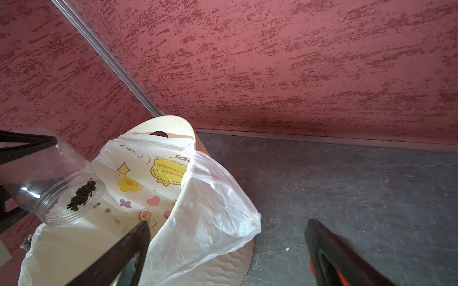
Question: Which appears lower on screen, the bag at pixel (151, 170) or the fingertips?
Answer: The fingertips are lower in the picture.

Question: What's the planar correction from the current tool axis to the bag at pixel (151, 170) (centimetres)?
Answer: Move the gripper 16.2 centimetres left and 11.9 centimetres down.

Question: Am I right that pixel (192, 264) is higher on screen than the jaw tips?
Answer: No.

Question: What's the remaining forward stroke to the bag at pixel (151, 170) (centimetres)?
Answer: Estimated 21.6 centimetres.

